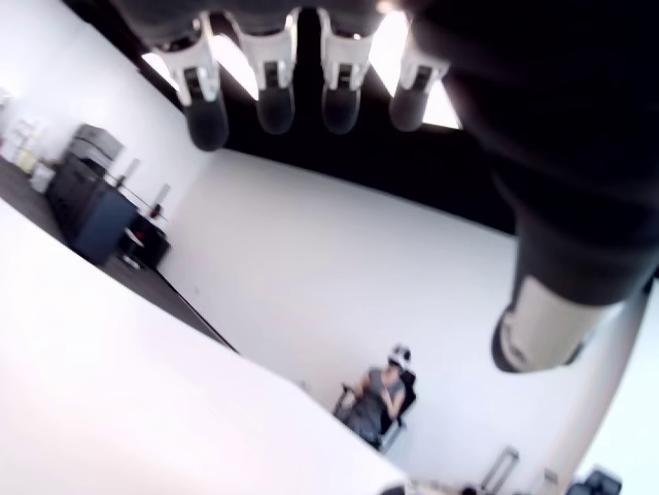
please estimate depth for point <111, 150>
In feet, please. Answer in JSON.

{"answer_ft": 14.2}

